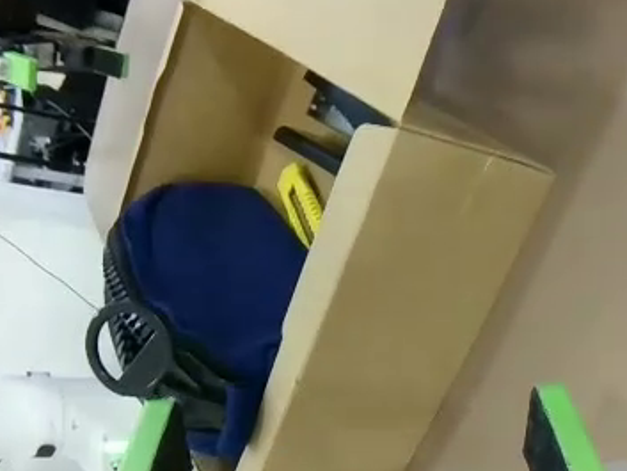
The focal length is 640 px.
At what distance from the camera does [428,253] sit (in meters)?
0.22

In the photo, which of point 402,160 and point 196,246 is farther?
point 196,246

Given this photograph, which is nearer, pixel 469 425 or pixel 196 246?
pixel 469 425

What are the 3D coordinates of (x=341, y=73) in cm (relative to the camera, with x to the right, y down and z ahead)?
(1.0, -5.7, 22.3)

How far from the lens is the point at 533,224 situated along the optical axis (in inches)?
9.65

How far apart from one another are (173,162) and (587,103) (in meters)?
0.27

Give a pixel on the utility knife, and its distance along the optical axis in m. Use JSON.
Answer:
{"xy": [301, 203], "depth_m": 0.380}

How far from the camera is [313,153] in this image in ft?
1.12

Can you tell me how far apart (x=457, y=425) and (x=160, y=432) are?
17.3 cm

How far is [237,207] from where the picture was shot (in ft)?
1.31

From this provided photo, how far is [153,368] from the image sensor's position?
0.25 meters

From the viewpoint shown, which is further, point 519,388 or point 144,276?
point 144,276

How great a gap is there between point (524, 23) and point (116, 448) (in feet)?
2.46

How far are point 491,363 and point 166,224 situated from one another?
0.21m

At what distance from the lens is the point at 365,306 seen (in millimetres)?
217

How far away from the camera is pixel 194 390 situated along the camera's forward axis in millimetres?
251

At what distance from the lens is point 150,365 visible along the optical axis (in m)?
0.25

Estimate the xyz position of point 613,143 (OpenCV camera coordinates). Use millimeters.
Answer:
(110, -34, 218)
